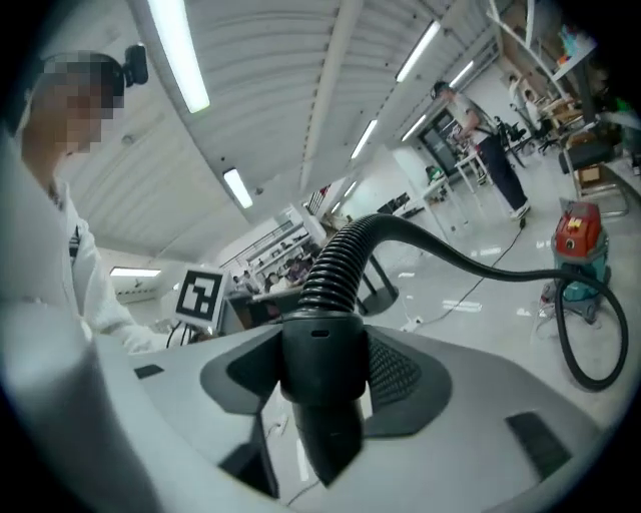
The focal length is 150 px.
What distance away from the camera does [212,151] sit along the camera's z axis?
166.2cm

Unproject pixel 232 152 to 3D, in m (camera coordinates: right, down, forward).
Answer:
(-1.398, -1.572, 1.930)

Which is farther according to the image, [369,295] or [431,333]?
[369,295]

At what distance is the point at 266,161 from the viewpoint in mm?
2652

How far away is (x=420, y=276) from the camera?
1638 mm

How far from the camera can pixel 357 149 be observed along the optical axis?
11.198ft

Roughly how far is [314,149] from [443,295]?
11.047 feet

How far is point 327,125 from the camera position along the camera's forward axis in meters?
2.604

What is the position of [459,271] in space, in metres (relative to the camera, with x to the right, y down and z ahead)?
(1.359, 0.184, 1.186)

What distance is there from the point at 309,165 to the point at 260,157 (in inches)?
53.41

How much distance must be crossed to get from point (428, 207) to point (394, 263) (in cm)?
121.0

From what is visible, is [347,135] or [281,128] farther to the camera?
[347,135]

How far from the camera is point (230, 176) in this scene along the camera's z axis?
6.326 ft

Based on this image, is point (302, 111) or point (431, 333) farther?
point (302, 111)

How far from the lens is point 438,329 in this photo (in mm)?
861

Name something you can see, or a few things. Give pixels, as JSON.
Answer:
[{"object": "vacuum hose", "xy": [339, 262]}]

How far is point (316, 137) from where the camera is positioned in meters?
2.540

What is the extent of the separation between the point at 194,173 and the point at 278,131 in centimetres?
150.4
